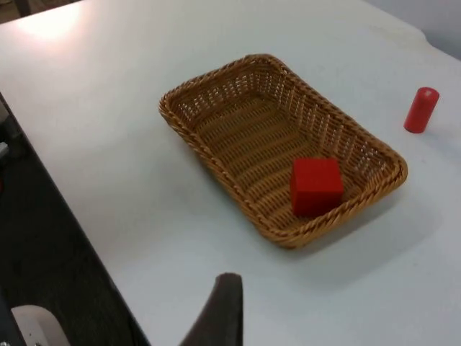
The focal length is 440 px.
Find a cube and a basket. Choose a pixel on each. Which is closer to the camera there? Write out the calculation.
Cube: pixel (315, 184), depth ≈ 47.3 cm
Basket: pixel (248, 115), depth ≈ 63.0 cm
Depths: 47.3 < 63.0
Closer: cube
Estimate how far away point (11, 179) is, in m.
1.59
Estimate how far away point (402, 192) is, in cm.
55.2
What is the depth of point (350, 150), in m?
0.54
